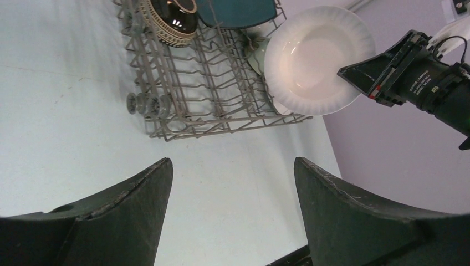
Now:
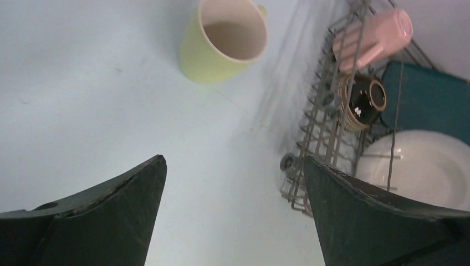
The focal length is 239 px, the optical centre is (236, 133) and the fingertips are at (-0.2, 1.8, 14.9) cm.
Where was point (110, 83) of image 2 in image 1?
out of view
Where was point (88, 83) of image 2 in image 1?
out of view
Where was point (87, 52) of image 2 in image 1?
out of view
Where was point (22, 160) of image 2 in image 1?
out of view
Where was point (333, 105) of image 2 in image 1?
[137, 24]
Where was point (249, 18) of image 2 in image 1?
out of view
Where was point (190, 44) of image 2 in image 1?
out of view
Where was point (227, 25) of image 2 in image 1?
out of view
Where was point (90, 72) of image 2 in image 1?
out of view
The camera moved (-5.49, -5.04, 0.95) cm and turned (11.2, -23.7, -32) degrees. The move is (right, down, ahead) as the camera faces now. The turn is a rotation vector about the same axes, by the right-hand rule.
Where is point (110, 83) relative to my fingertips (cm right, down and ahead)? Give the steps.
In image 1: out of view, so can't triangulate
Estimated depth ≈ 26.9 cm
Right of the camera = (x - centre x) · depth / focal length = (110 - 236) · 26.9 / 239 = -14.2 cm
Down from the camera = (y - centre y) · depth / focal length = (83 - 133) · 26.9 / 239 = -5.6 cm
From the fingertips = (right, down, depth) - fingertips = (-14.2, -5.6, 26.9) - (-0.2, 1.8, 14.9) = (-14.0, -7.4, 12.0) cm
Between the fingers? no
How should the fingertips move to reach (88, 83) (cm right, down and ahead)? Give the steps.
In image 1: out of view, so can't triangulate
Estimated depth ≈ 25.8 cm
Right of the camera ≈ -16.2 cm
Down from the camera ≈ -5.5 cm
From the fingertips = (right, down, depth) - fingertips = (-16.2, -5.5, 25.8) - (-0.2, 1.8, 14.9) = (-16.0, -7.3, 10.9) cm
Between the fingers? no
